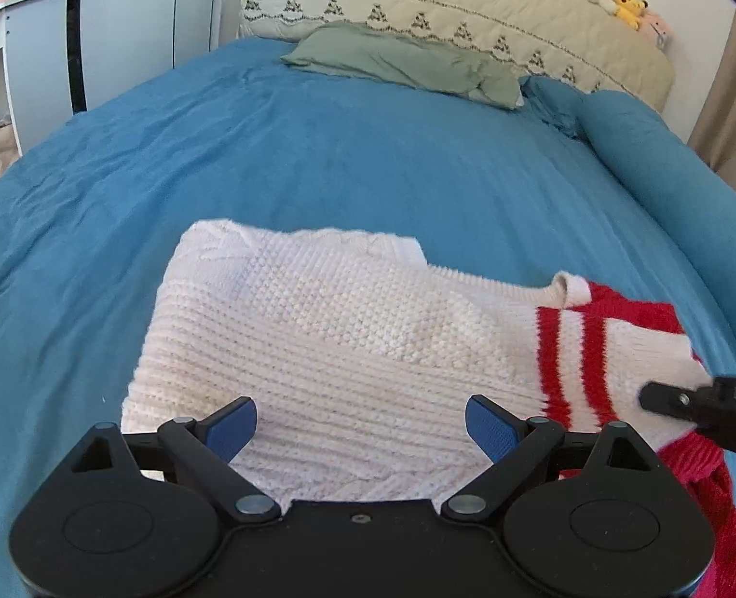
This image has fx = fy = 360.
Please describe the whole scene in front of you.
A bed covered with a blue sheet fills most of the view, with a green pillow near its cream padded headboard and a long blue bolster along the right side. A white knitted garment with red stripes lies folded in the foreground, next to some red knitted fabric. The black parts of a gripper are visible along the bottom, and another dark piece of equipment reaches in from the right.

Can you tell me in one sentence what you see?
I see a folded white knitted garment with red stripes lying on a bed with a blue sheet, with my black gripper in front of it.

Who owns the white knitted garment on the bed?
I can't tell who owns it from a photo.

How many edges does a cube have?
Twelve edges

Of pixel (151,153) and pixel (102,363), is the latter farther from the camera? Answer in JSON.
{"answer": false}

